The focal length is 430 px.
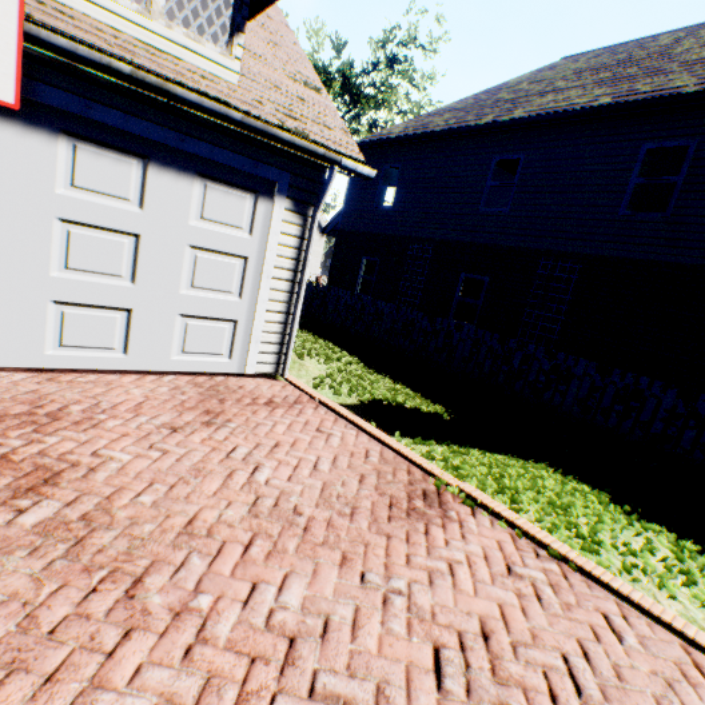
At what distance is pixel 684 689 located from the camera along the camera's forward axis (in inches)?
107

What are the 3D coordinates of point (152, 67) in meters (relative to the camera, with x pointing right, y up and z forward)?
(-2.17, 3.07, 4.61)

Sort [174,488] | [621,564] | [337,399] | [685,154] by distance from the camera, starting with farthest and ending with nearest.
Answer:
[685,154] > [337,399] > [621,564] > [174,488]

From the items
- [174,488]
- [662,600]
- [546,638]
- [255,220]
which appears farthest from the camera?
[255,220]

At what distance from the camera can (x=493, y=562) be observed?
3529mm

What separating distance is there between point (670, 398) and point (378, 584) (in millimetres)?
6535

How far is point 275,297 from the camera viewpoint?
6535 millimetres

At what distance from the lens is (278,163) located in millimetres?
5991

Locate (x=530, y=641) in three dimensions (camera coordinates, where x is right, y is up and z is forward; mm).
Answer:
(1151, -1886, 2786)

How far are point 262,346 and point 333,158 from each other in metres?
2.91

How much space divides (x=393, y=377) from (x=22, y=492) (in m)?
6.39

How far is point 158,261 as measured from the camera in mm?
5392

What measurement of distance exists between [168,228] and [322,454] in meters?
3.43

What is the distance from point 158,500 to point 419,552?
6.92 ft

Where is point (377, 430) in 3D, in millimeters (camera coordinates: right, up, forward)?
(308, -1038, 5622)

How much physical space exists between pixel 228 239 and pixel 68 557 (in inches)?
174

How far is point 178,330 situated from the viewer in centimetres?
579

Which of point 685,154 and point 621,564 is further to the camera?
point 685,154

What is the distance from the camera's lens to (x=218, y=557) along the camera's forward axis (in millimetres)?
2789

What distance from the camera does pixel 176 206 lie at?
211 inches

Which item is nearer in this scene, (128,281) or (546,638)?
(546,638)

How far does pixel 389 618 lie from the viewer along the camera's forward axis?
8.73 ft
